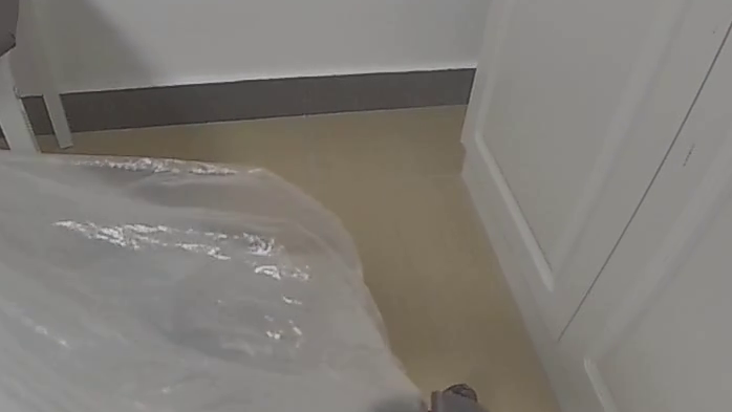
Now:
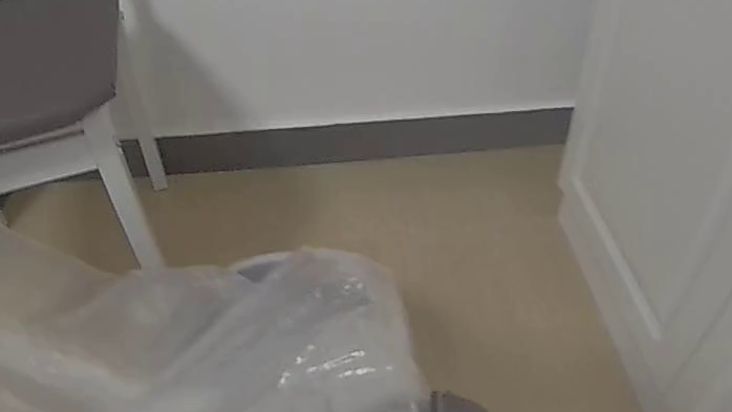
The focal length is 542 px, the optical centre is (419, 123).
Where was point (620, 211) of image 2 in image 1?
[516, 166]
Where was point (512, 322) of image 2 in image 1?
[413, 274]
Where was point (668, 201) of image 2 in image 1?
[559, 156]
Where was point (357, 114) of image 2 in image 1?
[263, 71]
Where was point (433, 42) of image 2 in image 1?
[340, 0]
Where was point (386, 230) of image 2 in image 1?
[291, 185]
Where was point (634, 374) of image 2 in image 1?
[530, 323]
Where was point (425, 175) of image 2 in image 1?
[331, 132]
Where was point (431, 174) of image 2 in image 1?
[337, 131]
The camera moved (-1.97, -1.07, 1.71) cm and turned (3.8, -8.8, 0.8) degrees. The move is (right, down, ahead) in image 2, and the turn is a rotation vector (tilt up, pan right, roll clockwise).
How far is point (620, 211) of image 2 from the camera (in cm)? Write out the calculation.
In image 1: (516, 166)
Lens distortion: too large to triangulate
Depth by eye ~ 69.1 cm
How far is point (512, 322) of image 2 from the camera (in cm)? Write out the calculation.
In image 1: (413, 274)
Lens distortion: too large to triangulate
Depth by eye ~ 77.7 cm
